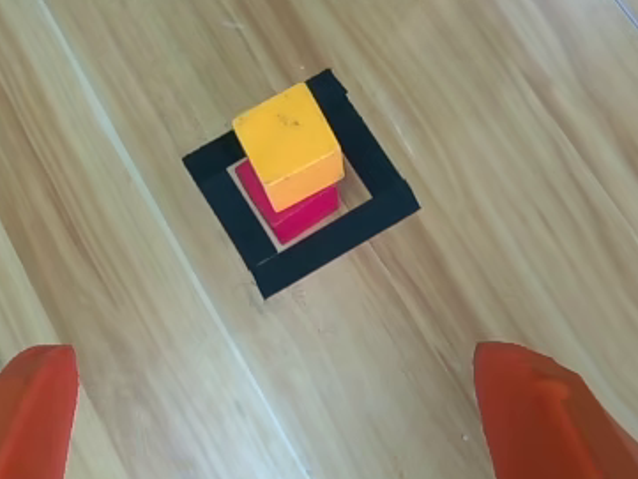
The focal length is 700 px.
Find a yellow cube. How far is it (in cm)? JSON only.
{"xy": [290, 145], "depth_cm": 32.6}
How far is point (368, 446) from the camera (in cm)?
37.9
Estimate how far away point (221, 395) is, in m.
0.397
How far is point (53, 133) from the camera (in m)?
0.438
